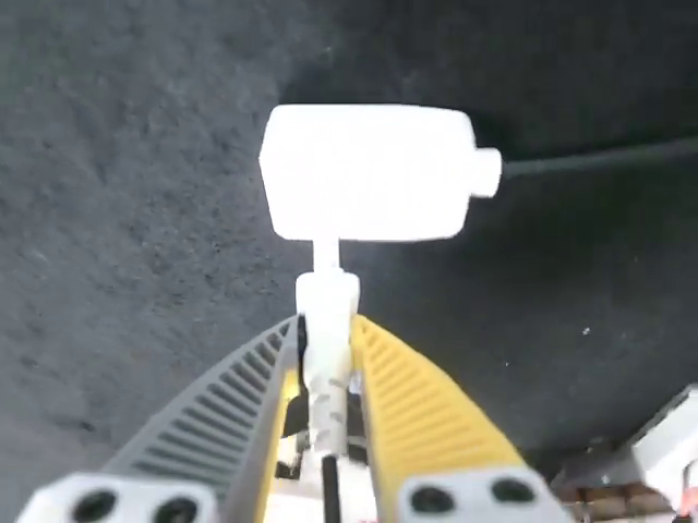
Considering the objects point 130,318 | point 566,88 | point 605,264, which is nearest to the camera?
point 566,88

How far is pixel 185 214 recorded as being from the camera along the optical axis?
15.4cm

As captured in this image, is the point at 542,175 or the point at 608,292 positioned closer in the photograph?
the point at 542,175

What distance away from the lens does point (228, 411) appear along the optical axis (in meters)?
0.09

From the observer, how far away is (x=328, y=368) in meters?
0.12

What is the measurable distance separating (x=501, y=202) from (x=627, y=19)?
2.08 inches

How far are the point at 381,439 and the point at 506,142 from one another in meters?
0.08

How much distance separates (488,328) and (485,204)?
0.06 meters

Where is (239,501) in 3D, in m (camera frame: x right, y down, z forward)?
(-0.015, 0.038, 0.077)

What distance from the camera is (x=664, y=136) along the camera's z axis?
0.13 meters

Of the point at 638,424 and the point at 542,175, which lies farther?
the point at 638,424

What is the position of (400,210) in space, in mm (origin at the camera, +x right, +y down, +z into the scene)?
(15, -11, 121)

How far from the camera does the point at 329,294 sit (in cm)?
12.4

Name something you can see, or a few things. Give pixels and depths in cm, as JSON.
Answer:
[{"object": "white outlet socket block", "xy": [364, 174], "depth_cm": 11.4}, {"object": "slim white two-prong plug", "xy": [327, 300], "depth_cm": 12.4}]

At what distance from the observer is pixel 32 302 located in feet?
0.61

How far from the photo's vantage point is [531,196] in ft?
0.47

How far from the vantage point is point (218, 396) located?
0.328ft

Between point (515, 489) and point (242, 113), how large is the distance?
105mm
